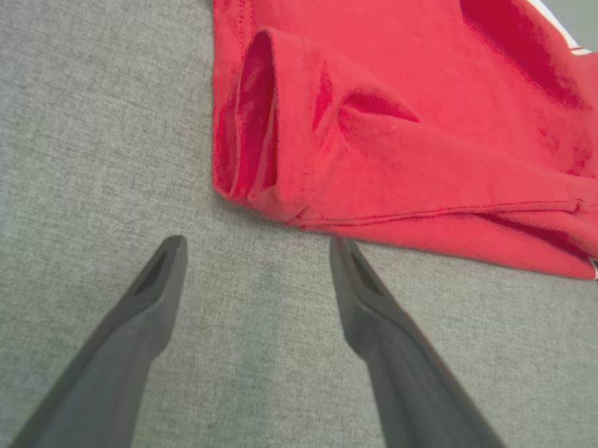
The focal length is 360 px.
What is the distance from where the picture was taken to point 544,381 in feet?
0.64

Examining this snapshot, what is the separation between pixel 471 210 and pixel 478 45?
5.53 inches

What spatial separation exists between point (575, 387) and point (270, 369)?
182 millimetres

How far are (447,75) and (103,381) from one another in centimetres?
23.4

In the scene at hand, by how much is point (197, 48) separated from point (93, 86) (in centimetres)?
4.6

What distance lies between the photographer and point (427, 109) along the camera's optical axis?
0.665 feet

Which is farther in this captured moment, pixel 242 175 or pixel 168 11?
pixel 168 11

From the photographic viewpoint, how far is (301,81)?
4.56 inches

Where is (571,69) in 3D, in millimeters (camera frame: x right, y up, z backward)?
(174, 99, -247)

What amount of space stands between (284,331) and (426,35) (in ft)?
0.64

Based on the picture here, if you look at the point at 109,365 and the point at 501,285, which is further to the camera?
the point at 501,285

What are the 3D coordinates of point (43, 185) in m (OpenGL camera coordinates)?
(-0.081, 0.013, -0.104)

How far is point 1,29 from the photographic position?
0.11 metres

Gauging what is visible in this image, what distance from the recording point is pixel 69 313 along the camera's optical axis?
0.10 metres

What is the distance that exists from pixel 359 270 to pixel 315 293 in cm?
5.3

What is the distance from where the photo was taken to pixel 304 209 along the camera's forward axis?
0.12 metres

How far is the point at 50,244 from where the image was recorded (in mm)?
101

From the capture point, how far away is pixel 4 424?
0.289 ft

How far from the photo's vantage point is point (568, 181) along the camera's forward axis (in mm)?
210

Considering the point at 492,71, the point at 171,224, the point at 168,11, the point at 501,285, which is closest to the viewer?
the point at 171,224

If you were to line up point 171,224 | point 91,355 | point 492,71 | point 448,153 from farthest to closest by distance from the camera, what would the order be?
point 492,71 > point 448,153 > point 171,224 > point 91,355

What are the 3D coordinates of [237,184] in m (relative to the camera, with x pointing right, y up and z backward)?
(-0.021, 0.014, -0.121)

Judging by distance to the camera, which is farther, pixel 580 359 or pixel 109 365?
pixel 580 359
